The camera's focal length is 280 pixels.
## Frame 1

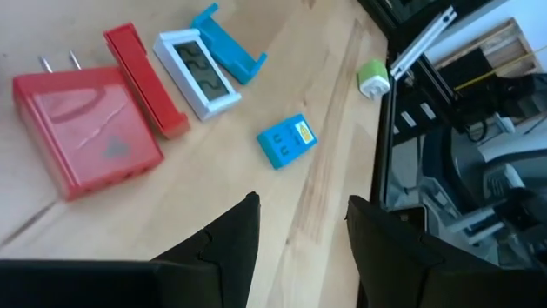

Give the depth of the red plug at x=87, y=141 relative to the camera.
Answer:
0.128 metres
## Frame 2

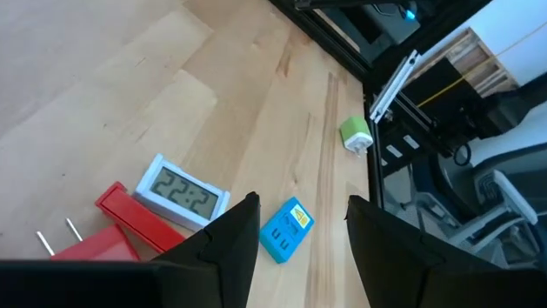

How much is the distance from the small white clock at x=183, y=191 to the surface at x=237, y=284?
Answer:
0.144 metres
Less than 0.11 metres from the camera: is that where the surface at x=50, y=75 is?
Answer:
no
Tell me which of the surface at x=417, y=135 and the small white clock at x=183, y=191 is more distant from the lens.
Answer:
the surface at x=417, y=135
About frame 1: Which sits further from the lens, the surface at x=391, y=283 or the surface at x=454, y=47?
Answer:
the surface at x=454, y=47
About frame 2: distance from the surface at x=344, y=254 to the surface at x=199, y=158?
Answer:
0.177 metres
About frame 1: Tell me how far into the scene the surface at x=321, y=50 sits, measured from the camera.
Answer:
0.363 metres
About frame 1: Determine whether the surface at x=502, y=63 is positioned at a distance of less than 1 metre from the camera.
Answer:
no
